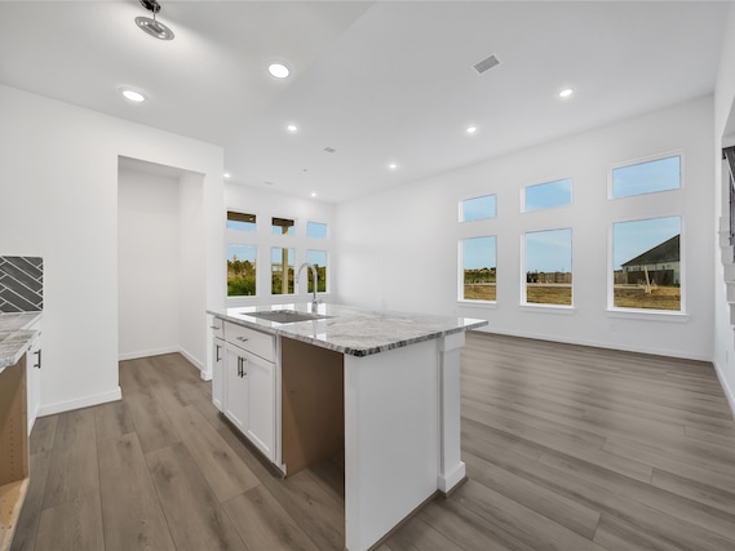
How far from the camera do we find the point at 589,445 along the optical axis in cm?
205

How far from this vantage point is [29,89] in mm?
2727

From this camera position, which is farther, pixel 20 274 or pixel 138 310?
pixel 138 310

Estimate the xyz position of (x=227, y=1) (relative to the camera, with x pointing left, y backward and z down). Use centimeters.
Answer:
(85, -189, -168)

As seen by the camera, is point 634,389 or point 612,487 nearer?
point 612,487

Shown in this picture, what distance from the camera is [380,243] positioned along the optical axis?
26.9 feet

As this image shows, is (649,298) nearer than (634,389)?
No

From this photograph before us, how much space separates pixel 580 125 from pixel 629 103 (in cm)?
64

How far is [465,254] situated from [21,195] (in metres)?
6.36

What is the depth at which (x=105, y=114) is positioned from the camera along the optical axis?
122 inches

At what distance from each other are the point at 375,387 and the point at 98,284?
3178 millimetres

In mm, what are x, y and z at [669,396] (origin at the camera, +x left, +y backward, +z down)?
(-2825, -2800, 1133)

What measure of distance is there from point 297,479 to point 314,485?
0.40 feet

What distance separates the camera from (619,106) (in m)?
4.00

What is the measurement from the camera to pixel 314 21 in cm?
203

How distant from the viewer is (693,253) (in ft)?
12.8

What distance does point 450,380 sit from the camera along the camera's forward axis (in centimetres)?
169

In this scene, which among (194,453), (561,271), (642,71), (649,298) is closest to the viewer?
(194,453)

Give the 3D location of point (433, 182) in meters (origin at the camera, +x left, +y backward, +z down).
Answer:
(-1.51, -6.91, -2.11)

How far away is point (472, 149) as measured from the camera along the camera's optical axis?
5384 mm

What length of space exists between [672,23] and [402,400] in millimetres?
4014

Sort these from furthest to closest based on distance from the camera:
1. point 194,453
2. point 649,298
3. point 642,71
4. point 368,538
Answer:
point 649,298, point 642,71, point 194,453, point 368,538

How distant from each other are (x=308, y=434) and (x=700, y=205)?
5.37 m
